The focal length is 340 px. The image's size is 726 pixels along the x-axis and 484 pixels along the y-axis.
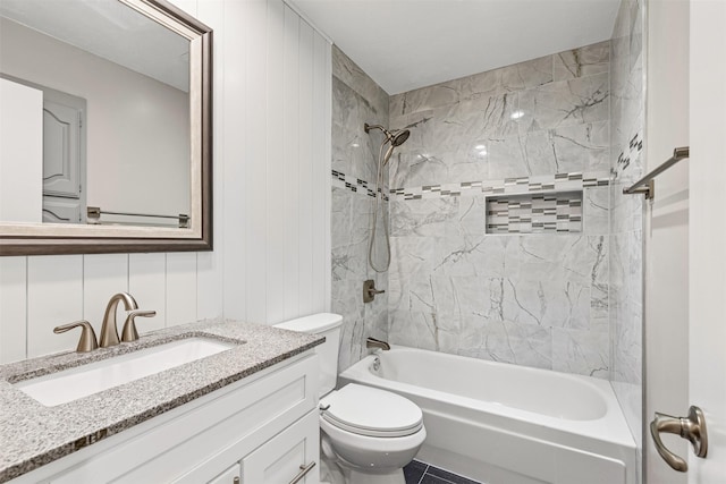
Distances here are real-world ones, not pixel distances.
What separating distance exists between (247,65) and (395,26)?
0.93 metres

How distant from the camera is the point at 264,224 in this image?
1627mm

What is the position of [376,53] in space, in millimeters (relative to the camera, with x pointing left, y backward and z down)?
(-87, -2234, -1249)

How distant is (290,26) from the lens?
1.79 meters

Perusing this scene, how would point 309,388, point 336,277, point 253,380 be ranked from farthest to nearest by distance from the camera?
1. point 336,277
2. point 309,388
3. point 253,380

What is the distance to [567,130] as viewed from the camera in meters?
2.20

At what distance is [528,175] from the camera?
2309mm

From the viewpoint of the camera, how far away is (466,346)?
2506 millimetres

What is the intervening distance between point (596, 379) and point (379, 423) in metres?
1.49

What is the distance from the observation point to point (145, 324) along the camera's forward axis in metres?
1.16

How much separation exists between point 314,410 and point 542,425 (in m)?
1.15

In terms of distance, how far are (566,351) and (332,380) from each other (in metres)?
1.53

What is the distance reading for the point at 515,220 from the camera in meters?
2.45

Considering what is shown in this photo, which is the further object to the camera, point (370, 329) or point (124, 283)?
point (370, 329)

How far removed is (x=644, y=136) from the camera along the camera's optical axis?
1.28 meters

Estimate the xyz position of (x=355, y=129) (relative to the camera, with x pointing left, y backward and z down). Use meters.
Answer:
(0.05, -2.37, -0.79)

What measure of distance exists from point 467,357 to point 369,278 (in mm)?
932

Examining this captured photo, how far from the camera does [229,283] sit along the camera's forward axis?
1449 millimetres

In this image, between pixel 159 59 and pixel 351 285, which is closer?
pixel 159 59

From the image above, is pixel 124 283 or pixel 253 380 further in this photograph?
pixel 124 283

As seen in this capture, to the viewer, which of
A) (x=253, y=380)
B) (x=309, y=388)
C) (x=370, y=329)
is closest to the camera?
(x=253, y=380)

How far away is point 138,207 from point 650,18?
6.41 ft

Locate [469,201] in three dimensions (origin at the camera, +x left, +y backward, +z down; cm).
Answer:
(-79, -249, -30)
